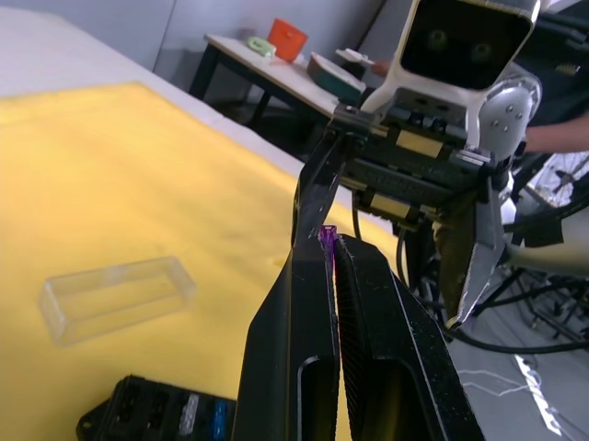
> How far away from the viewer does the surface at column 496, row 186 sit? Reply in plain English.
Looking through the camera, the surface at column 496, row 186 is about 6.0 in away.
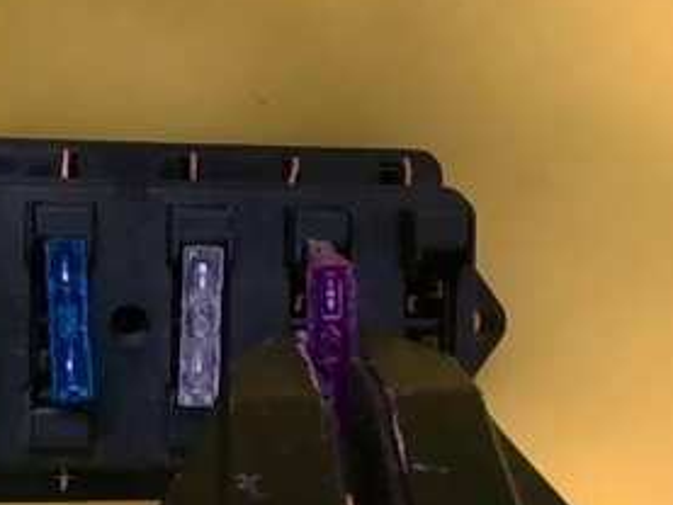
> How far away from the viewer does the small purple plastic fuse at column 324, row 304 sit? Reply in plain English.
Looking through the camera, the small purple plastic fuse at column 324, row 304 is about 4.1 in away.
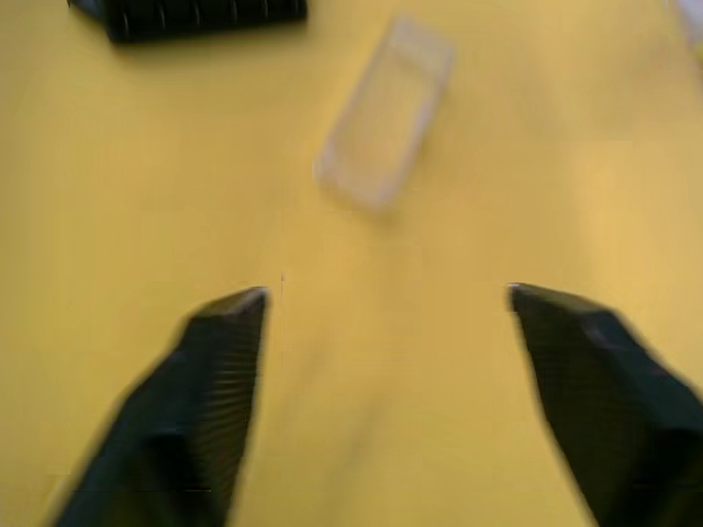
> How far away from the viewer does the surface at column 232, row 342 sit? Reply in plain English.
Looking through the camera, the surface at column 232, row 342 is about 2.9 in away.
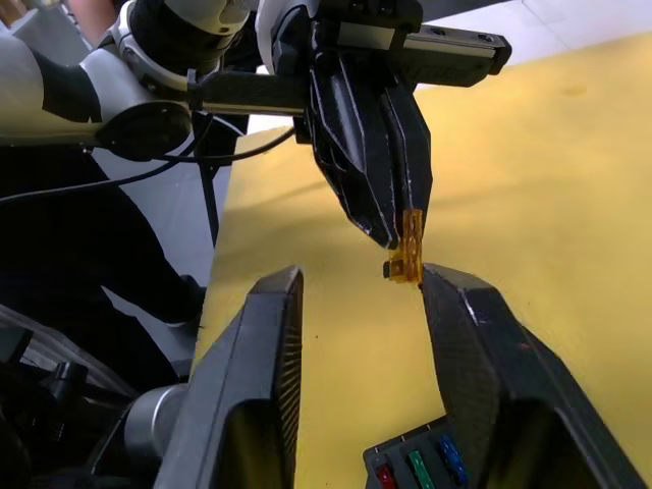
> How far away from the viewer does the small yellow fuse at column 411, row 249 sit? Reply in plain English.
Looking through the camera, the small yellow fuse at column 411, row 249 is about 3.9 in away.
